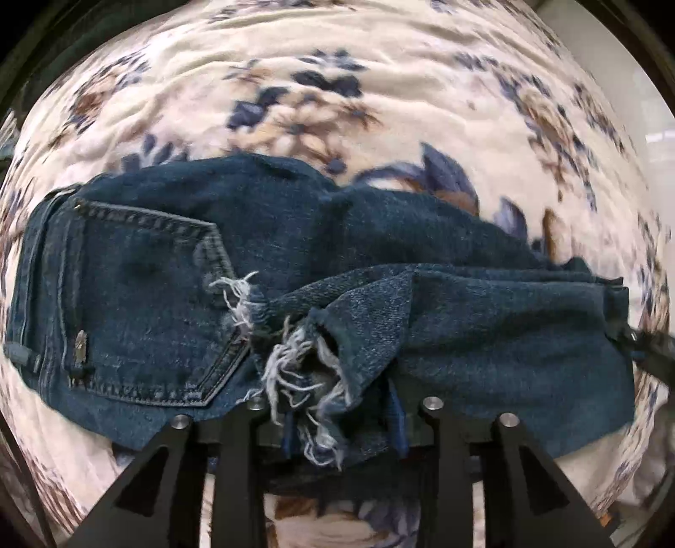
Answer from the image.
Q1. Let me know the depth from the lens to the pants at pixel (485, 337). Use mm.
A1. 108 mm.

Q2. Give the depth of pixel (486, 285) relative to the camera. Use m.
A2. 0.110 m.

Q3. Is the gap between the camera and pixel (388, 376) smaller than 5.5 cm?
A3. No.

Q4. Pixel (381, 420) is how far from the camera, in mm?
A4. 94 mm.

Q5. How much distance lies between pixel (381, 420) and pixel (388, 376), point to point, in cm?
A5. 2.0 cm.

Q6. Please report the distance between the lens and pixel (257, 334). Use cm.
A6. 10.0 cm.

